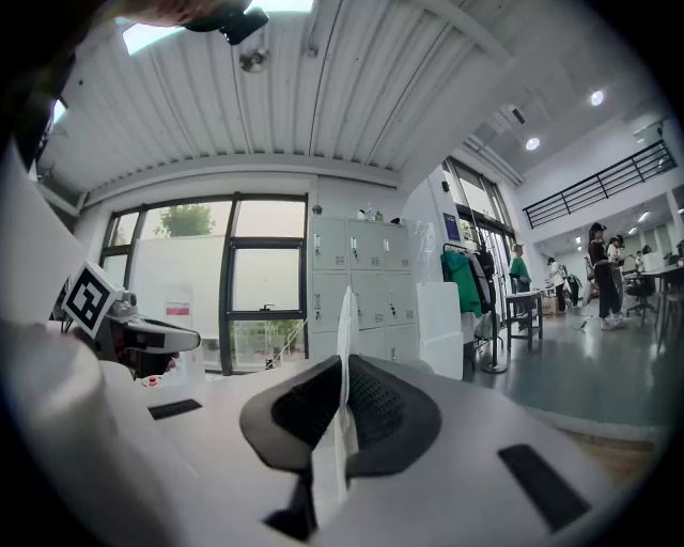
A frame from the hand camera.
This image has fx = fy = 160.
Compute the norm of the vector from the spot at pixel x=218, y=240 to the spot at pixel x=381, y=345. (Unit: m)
roughly 2.16 m
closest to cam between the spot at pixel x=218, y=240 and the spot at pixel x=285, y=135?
the spot at pixel x=285, y=135
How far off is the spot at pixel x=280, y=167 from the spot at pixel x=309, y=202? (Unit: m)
roughly 0.60 m
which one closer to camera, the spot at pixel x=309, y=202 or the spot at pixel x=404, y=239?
the spot at pixel x=404, y=239
